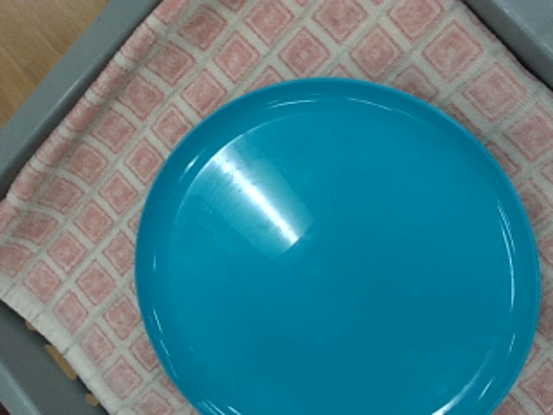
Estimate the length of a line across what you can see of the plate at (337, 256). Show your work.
True size ≈ 17.3 cm
Edges: (137, 247), (534, 247)
Apparent size = 534 − 137 = 397 px
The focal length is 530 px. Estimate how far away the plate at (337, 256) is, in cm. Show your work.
Depth = focal length × true size ÷ apparent size = 530 × 17.3 ÷ 397 = 23.1 cm
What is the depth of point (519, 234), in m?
0.210
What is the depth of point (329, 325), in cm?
23.8
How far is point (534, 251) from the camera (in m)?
0.207
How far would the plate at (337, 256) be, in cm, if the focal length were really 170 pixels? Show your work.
Depth = focal length × true size ÷ apparent size = 170 × 17.3 ÷ 397 = 7.4 cm
